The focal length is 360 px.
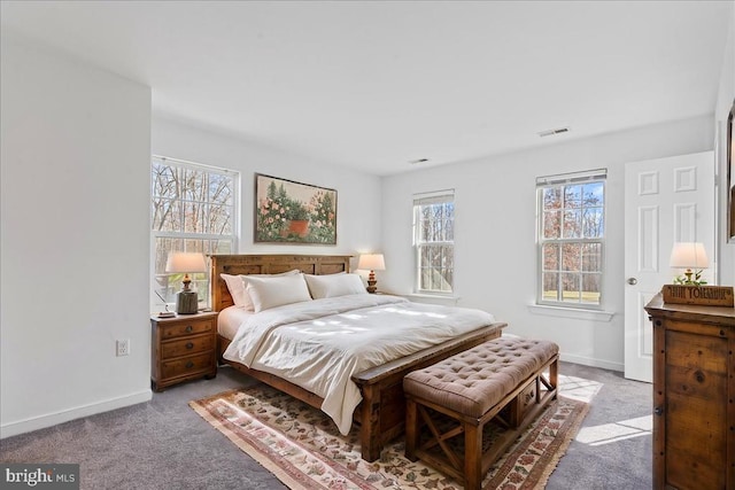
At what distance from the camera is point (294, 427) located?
7.95 ft

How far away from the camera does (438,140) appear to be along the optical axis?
4043 mm

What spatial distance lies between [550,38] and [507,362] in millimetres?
2009

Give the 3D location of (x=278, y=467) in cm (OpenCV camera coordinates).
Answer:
(-49, 122, 197)

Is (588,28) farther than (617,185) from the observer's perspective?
No

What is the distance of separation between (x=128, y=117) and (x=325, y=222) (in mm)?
2613

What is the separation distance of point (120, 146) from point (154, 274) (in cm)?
124

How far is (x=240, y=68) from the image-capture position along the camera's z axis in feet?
8.21

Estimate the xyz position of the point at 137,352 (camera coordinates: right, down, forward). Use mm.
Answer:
(-1792, 840, 2797)

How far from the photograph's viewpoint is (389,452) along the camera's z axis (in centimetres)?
214

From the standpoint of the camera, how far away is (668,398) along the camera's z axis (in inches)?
59.8

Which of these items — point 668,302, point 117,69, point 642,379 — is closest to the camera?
point 668,302

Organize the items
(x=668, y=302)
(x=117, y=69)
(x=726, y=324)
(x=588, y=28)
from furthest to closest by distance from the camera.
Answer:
1. (x=117, y=69)
2. (x=588, y=28)
3. (x=668, y=302)
4. (x=726, y=324)

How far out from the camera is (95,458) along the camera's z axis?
6.71ft

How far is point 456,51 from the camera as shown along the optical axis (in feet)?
7.45

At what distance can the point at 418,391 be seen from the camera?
2.03m

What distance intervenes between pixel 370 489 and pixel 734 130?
2.57 m

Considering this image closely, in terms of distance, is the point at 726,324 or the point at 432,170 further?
the point at 432,170

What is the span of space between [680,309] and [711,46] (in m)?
1.83

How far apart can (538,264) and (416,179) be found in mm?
2136

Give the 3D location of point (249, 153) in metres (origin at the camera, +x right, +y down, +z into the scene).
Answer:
(-1.36, -1.06, 4.14)

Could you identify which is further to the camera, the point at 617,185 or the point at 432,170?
the point at 432,170

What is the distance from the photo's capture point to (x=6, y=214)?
224cm
